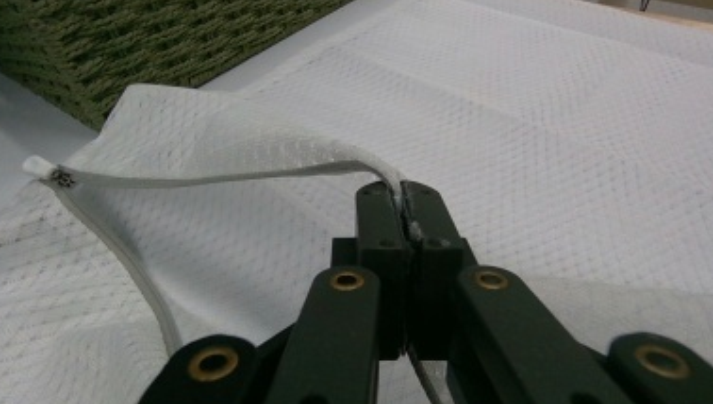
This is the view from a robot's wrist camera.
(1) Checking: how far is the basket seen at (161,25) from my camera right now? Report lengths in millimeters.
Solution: 263 millimeters.
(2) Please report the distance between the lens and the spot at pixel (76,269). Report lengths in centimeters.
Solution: 19.0 centimeters.
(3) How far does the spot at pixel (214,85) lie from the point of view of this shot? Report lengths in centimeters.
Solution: 30.2 centimeters.
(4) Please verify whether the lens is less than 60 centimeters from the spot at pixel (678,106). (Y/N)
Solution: Y.
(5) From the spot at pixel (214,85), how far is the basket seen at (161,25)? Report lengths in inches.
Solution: 2.0 inches.
